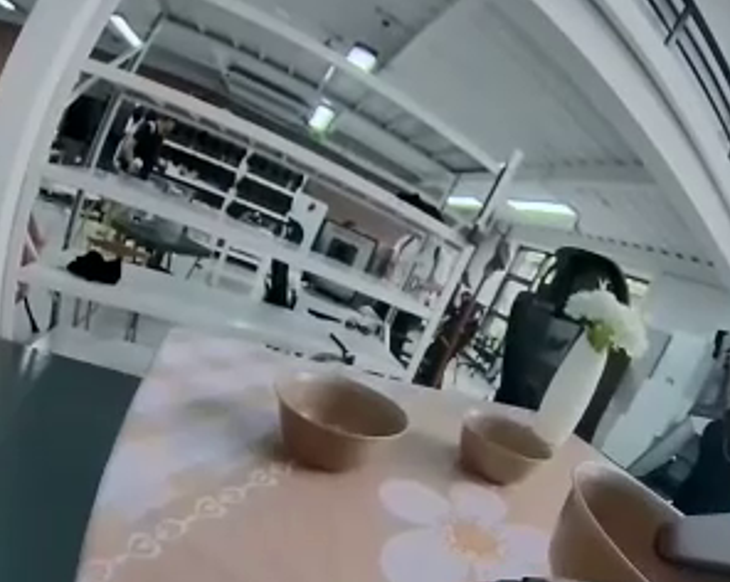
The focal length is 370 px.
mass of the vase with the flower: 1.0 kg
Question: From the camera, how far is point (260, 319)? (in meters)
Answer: 2.00 metres.

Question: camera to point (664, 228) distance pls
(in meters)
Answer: 3.11 metres.

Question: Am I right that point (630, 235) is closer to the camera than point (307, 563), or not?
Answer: No.

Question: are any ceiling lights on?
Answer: Yes, several are lit.

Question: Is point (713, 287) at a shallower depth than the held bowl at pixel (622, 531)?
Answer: No.

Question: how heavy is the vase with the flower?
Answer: The vase with the flower has a mass of 1.0 kg.

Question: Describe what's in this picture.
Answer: A tilted wrist-camera view shows brown bowls and a white flower in a pale vase on a floral-patterned table, with white shelving and a workshop-like room behind.

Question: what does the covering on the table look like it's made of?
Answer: It looks like a printed fabric or vinyl tablecloth.

